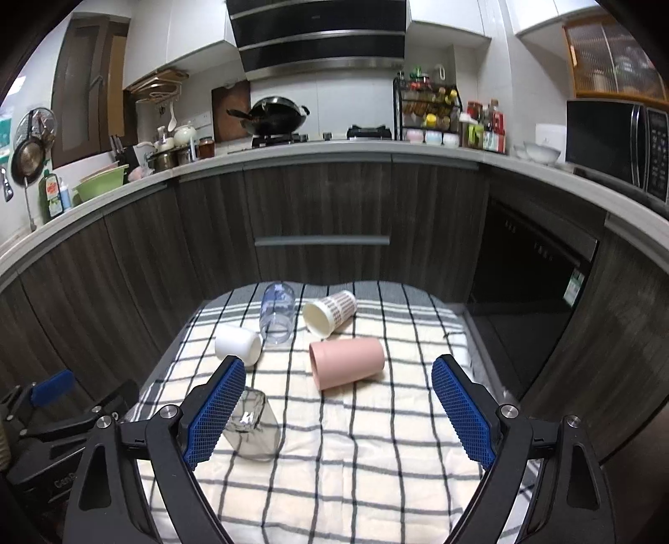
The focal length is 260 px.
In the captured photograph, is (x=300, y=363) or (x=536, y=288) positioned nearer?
(x=300, y=363)

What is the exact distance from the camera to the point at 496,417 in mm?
65

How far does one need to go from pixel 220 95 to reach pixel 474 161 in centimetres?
150.5

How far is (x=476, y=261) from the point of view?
3.415ft

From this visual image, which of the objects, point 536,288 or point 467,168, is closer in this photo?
point 536,288

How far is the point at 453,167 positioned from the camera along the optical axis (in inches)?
33.42

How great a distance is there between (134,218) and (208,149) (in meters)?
0.758

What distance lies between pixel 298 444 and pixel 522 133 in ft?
3.810

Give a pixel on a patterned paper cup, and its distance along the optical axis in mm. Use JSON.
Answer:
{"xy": [328, 313], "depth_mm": 452}

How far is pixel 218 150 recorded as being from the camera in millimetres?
1360

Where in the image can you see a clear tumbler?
(277, 314)

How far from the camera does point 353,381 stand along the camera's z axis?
0.374 metres

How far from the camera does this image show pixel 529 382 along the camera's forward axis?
22.45 inches

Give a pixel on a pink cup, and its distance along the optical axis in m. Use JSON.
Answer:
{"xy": [347, 362], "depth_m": 0.358}

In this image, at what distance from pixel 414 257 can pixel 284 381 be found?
2.772 ft

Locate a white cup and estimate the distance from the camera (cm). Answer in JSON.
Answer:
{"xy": [237, 344], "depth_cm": 39.0}

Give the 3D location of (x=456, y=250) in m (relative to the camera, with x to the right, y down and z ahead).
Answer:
(0.515, -0.159, 1.028)

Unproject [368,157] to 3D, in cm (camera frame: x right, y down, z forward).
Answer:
(11.3, -48.5, 87.3)

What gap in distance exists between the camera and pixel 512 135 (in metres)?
0.737

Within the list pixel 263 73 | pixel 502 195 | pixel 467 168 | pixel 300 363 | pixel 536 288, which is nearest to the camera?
pixel 300 363

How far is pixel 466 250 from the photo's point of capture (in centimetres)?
102.1

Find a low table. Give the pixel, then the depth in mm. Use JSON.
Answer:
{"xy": [411, 355], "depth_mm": 431}
